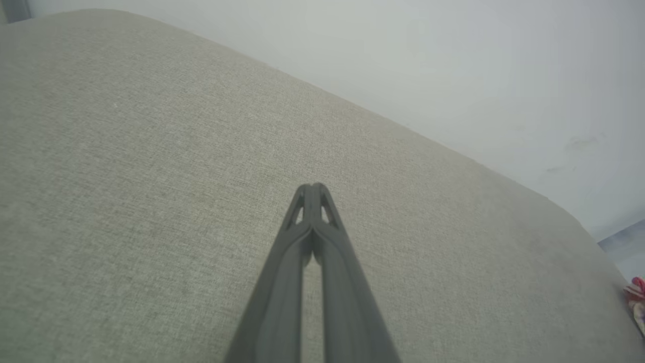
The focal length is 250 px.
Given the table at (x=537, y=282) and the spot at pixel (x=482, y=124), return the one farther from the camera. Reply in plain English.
The spot at pixel (x=482, y=124) is farther.
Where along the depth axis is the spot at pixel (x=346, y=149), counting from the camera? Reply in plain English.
It's about 31.2 cm away.
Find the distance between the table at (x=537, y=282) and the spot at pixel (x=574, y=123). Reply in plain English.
Best guess: 57.6 cm.
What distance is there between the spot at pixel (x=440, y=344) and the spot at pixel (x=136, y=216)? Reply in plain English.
Just about 24.8 cm.
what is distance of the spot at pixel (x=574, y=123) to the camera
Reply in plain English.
Its depth is about 61.0 cm.
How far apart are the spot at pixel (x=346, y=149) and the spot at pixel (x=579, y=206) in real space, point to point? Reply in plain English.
Approximately 97.0 cm.
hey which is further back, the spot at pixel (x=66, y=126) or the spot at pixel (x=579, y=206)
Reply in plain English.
The spot at pixel (x=579, y=206).
